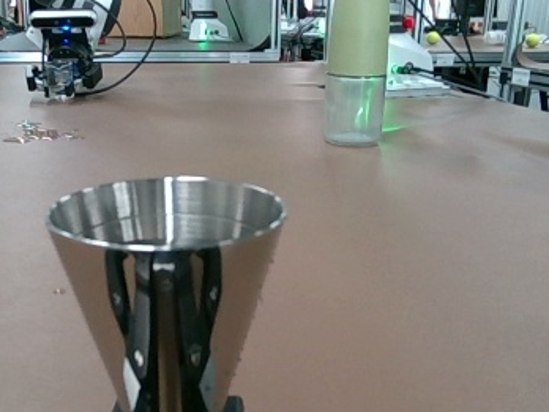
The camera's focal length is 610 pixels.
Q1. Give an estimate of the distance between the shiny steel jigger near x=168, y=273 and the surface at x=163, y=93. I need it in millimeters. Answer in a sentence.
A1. The straight-line distance between the shiny steel jigger near x=168, y=273 and the surface at x=163, y=93 is 1117 mm.

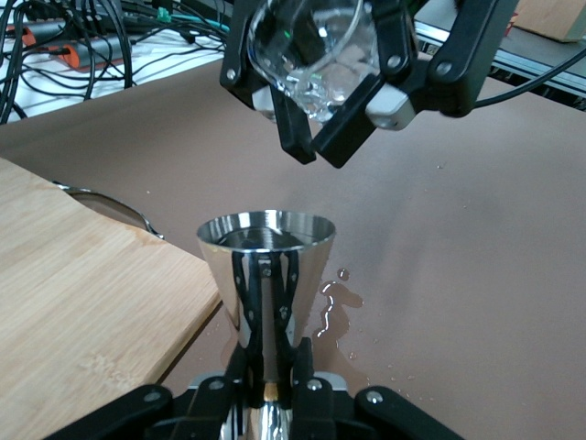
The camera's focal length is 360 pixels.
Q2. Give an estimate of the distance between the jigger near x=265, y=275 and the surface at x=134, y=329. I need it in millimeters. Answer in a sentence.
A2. The straight-line distance between the jigger near x=265, y=275 and the surface at x=134, y=329 is 143 mm.

